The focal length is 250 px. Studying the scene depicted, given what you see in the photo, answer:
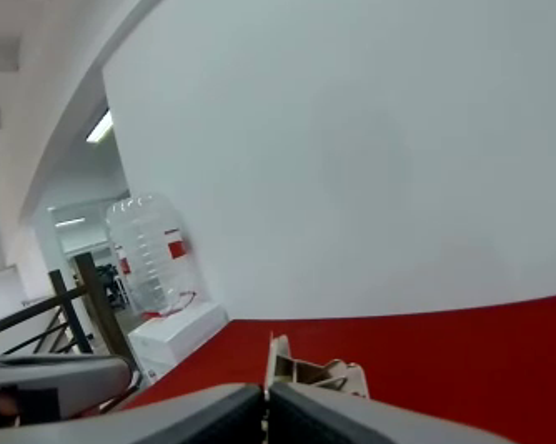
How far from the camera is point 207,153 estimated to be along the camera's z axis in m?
0.860

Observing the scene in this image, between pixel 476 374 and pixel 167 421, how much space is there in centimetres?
54.6

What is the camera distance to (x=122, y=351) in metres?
1.826

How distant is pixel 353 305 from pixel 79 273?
2151 mm

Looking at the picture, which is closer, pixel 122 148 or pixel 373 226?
pixel 373 226

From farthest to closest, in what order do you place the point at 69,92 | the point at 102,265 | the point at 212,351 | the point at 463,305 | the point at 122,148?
the point at 102,265 → the point at 69,92 → the point at 122,148 → the point at 212,351 → the point at 463,305

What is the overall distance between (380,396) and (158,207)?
878 mm

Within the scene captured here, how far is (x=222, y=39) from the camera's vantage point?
0.756 meters

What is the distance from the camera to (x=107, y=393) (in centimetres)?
11.1

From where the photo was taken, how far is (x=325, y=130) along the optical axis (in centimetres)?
66.9

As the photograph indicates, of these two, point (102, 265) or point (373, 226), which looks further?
point (102, 265)

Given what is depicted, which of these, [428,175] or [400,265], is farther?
[400,265]

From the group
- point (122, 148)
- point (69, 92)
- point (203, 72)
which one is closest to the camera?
point (203, 72)

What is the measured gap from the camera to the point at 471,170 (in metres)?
0.523

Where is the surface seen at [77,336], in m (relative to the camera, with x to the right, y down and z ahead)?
(-1.827, 0.995, 1.725)

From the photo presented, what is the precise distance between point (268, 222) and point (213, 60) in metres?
0.584

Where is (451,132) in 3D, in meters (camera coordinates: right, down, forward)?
(0.410, -0.222, 0.532)

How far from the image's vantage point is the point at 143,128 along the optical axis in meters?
0.994

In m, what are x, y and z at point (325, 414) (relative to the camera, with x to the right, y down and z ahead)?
(0.018, 0.068, 0.073)

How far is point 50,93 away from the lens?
1326 mm

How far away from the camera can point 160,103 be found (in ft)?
3.037

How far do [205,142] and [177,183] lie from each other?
0.705 feet

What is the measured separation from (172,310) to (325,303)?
0.565 m
